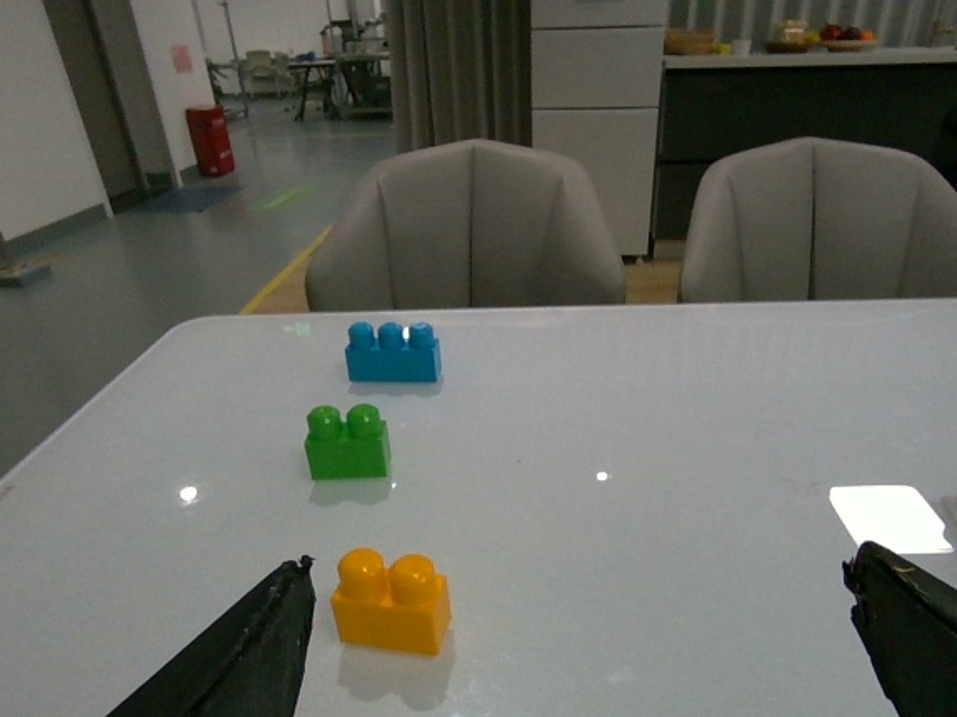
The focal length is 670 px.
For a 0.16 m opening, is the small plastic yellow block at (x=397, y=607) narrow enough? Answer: yes
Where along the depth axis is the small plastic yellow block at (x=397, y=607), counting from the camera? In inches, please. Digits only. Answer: 15.1
